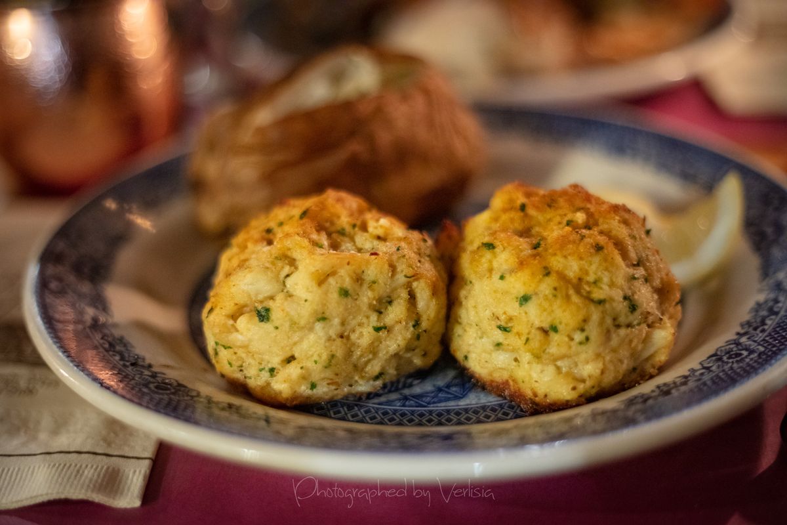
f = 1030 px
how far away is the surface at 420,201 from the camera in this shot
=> 407 mm.
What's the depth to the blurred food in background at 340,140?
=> 390 mm.
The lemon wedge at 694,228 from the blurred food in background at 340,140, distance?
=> 133 mm.
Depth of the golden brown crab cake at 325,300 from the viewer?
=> 289 mm.
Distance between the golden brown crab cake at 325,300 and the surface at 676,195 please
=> 180 mm.
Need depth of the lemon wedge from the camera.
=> 358 mm.
